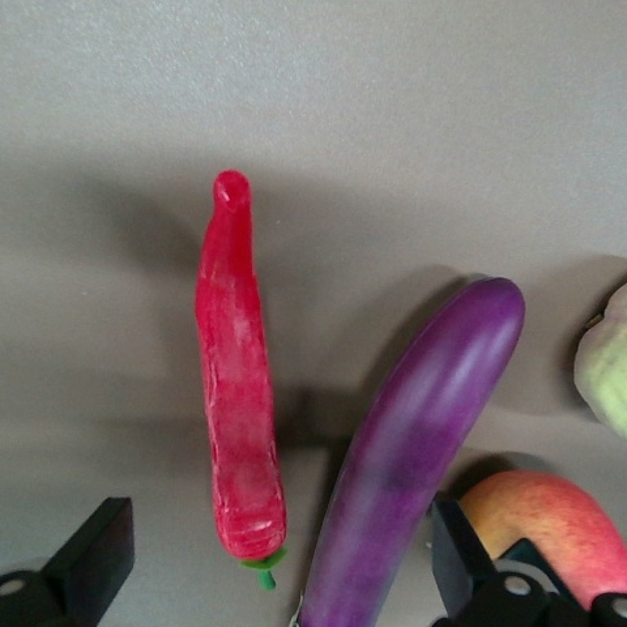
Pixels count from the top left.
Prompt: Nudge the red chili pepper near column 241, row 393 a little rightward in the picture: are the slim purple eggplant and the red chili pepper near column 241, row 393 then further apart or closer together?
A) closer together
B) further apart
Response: A) closer together

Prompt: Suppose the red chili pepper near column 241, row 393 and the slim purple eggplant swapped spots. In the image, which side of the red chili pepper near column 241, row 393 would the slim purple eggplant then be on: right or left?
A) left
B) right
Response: A) left

